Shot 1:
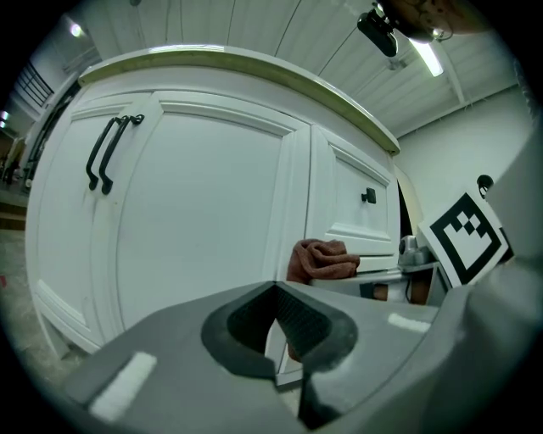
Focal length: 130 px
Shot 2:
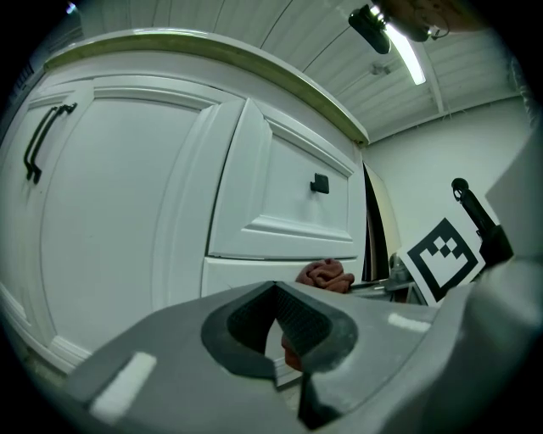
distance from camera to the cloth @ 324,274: 146 millimeters.
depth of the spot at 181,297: 101 millimeters.
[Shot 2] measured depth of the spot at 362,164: 312 millimeters.
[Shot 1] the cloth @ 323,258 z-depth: 122 millimeters.
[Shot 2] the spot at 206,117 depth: 126 millimeters.
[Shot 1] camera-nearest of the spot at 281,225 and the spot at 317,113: The spot at 281,225.
